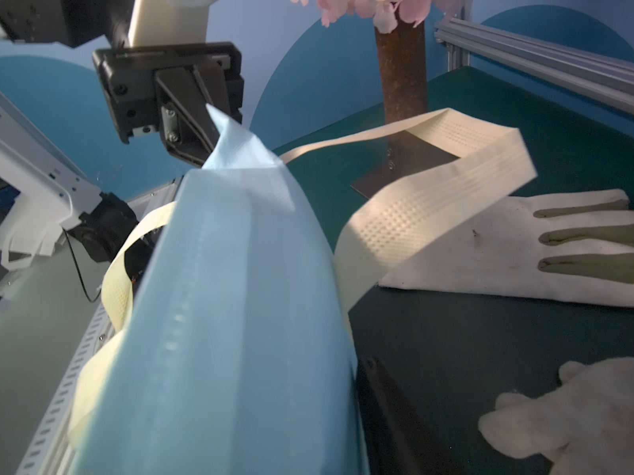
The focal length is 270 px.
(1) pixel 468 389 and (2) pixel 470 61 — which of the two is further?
(2) pixel 470 61

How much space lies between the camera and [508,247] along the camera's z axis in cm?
31.8

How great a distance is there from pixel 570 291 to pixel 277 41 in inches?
25.03

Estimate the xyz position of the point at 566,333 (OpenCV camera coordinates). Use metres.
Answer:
(0.224, 0.080, 0.265)

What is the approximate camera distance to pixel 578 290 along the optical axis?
0.900ft

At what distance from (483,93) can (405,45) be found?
36.0 centimetres

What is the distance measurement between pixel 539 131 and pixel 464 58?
30.6 cm

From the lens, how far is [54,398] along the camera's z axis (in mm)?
388

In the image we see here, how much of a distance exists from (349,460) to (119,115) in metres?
0.219

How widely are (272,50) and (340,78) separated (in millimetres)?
169

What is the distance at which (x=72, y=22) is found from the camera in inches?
6.99

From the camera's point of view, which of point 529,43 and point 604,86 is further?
point 529,43

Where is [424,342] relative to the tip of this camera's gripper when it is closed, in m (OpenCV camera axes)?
(0.117, 0.055, 0.195)

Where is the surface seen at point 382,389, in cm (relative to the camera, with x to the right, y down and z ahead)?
(1.6, 3.5, 7.0)

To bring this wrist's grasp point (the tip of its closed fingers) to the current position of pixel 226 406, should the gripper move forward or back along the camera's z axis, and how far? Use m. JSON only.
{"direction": "back", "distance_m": 0.043}

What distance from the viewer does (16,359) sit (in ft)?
1.547

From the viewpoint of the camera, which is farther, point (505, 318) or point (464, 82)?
point (464, 82)

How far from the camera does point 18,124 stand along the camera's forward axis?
12.09 inches

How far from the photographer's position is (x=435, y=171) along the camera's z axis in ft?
0.324

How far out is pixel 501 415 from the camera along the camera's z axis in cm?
23.7

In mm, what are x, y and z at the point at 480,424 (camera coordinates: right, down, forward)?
(134, 144, 241)

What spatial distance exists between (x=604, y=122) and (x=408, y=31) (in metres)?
0.337

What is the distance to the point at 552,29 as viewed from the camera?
0.430 meters

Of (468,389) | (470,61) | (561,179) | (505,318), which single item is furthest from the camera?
(470,61)

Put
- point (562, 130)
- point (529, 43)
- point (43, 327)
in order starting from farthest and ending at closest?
point (43, 327), point (529, 43), point (562, 130)

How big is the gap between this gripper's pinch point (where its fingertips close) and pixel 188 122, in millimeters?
156

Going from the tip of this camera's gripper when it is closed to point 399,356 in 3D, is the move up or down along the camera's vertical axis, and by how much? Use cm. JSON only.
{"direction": "down", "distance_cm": 6.9}
